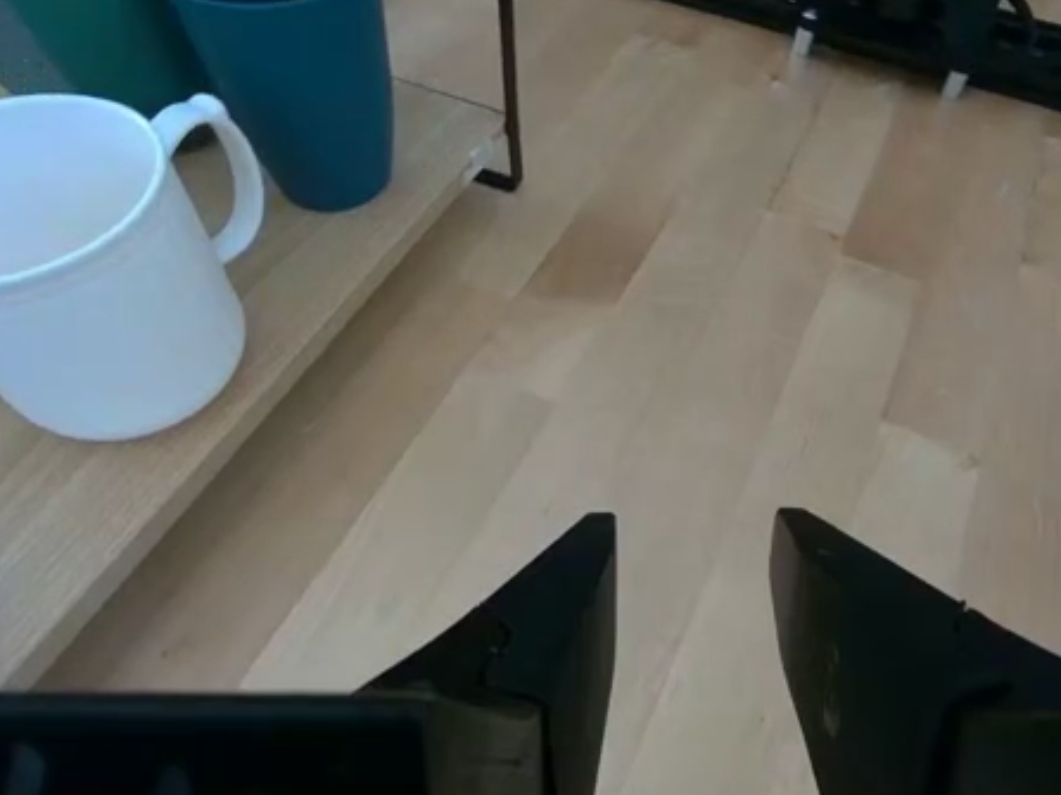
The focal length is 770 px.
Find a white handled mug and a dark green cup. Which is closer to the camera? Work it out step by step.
White handled mug: pixel (29, 236), depth ≈ 25.7 cm
Dark green cup: pixel (107, 34), depth ≈ 29.9 cm
Comparison: 25.7 < 29.9
Answer: white handled mug
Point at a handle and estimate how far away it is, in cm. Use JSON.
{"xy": [181, 117], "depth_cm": 25.9}
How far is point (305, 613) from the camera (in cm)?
29.6
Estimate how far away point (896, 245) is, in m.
0.441
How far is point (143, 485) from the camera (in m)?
0.275
